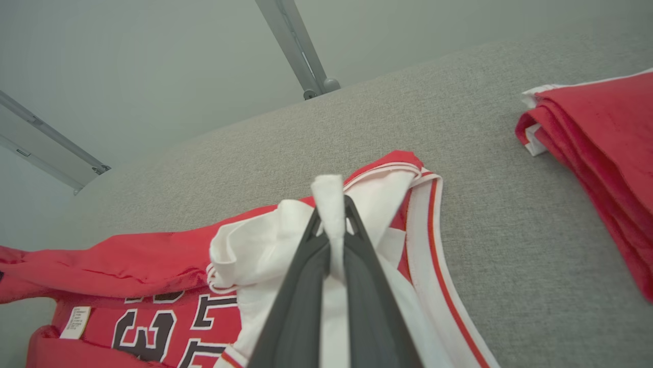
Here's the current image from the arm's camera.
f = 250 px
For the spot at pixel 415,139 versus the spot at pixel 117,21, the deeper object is the spot at pixel 117,21.
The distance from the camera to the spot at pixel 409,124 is 23.1 cm.
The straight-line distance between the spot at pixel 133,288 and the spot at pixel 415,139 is 26.6 cm.
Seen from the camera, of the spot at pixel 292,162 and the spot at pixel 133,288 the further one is the spot at pixel 292,162.
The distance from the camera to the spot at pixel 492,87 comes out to 22.3 cm.
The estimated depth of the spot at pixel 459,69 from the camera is 25.5 cm.
